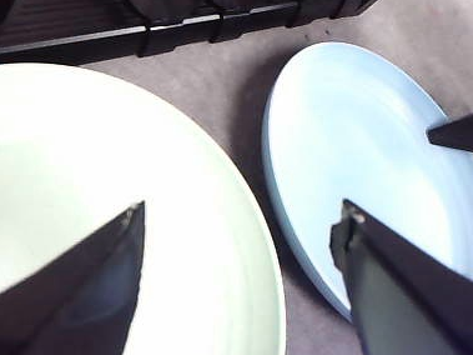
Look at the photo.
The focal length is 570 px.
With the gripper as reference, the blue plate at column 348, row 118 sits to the right.
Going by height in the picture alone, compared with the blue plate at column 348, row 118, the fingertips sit lower.
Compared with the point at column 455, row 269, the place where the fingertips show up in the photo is higher.
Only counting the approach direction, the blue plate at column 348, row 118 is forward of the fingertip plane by 25.5 centimeters.
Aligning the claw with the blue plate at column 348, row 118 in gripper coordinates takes 7.4 centimeters to the right and 7.6 centimeters down.
